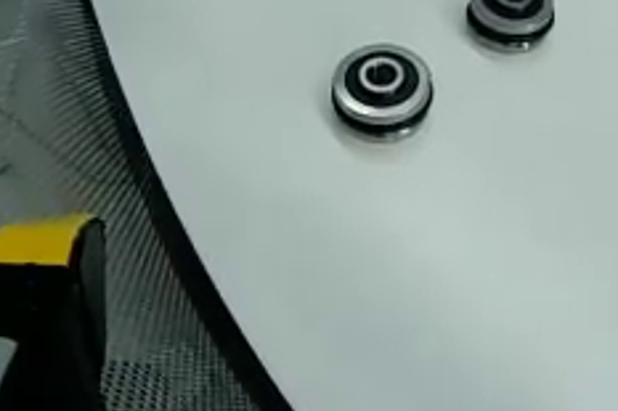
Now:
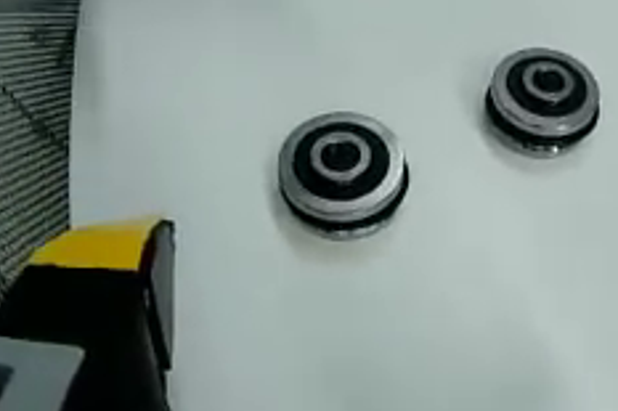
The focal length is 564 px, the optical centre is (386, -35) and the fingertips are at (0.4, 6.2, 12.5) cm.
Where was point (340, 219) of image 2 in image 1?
[390, 121]
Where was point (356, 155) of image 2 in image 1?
[393, 72]
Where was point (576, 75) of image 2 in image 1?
out of view
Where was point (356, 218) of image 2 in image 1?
[402, 119]
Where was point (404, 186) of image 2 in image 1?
[431, 91]
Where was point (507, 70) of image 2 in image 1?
out of view
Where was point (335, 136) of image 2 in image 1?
[373, 61]
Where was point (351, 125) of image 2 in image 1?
[383, 52]
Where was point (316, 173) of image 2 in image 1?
[366, 90]
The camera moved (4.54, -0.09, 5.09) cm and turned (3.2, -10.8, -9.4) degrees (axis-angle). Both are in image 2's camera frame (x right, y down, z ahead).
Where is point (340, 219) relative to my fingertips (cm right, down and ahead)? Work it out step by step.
Match in image 1: (390, 121)
Lens distortion: noticeable, but triangulation still works here
With the camera's turn undone = (390, 121) rotated by (-3.2, 10.8, 9.4) degrees = (469, 165)
Parallax in x = 469 - 340 = 129 px
Pixels from centre = 469 - 386 = 83 px
Depth = (focal length × move right - pixels from centre × move ahead) / parallax = (564 × 4.54 - 83 × 5.09) / 129 = (2560.56 - 422.47) / 129 = 2138.09 / 129 = 16.6 cm
Right of the camera ≈ -1.5 cm
Down from the camera ≈ 8.1 cm
Offset = (right, down, depth) - fingertips = (-1.5, 8.1, 16.6) - (0.4, 6.2, 12.5) = (-1.9, 1.9, 4.1) cm
Between the fingers? no
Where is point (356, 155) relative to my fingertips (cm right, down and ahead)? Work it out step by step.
Match in image 1: (393, 72)
Lens distortion: small
With the camera's turn undone = (393, 72) rotated by (-3.2, 10.8, 9.4) degrees = (480, 116)
Parallax in x = 480 - 356 = 124 px
Pixels from centre = 480 - 386 = 94 px
Depth = (focal length × move right - pixels from centre × move ahead) / parallax = (564 × 4.54 - 94 × 5.09) / 124 = (2560.56 - 478.46) / 124 = 2082.1 / 124 = 16.8 cm
Right of the camera ≈ -0.9 cm
Down from the camera ≈ 5.9 cm
Offset = (right, down, depth) - fingertips = (-0.9, 5.9, 16.8) - (0.4, 6.2, 12.5) = (-1.3, -0.3, 4.3) cm
Between the fingers? no
